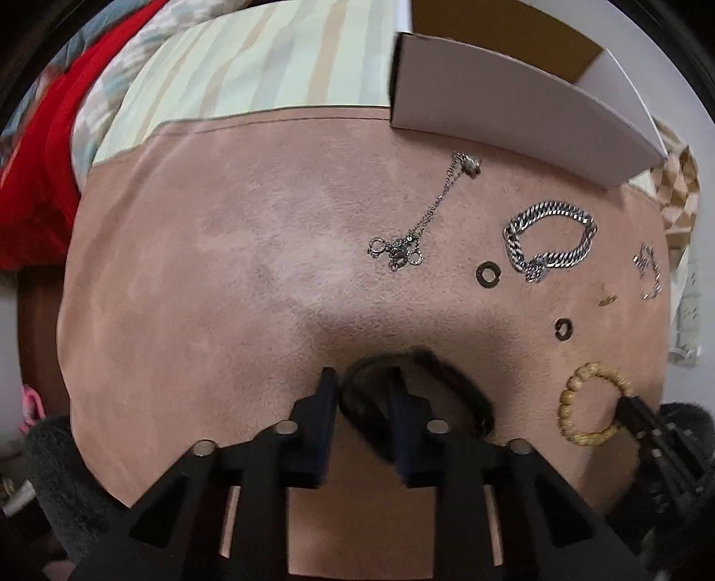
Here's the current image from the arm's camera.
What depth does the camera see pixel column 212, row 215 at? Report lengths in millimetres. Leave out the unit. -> 132
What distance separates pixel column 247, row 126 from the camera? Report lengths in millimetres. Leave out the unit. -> 134
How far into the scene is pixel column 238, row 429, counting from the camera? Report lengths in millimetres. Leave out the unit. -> 127
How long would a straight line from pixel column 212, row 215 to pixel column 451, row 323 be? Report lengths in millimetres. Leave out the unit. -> 141
